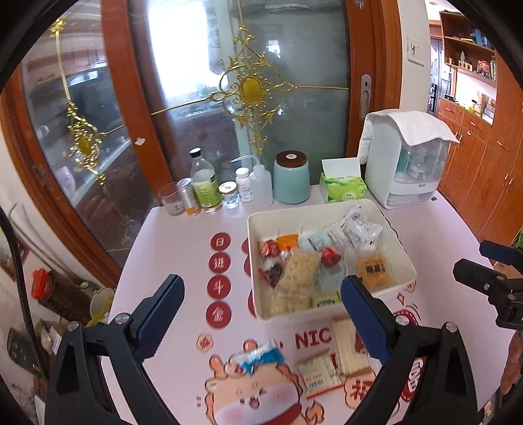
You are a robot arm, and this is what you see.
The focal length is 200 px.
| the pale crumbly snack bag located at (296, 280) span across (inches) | 2.4 |
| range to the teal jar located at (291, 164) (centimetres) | 51.8 |
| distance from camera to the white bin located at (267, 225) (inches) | 18.7 |
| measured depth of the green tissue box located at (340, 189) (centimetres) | 54.0 |
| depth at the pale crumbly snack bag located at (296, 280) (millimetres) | 356 |
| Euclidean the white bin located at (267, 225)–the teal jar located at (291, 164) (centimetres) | 17.8 |
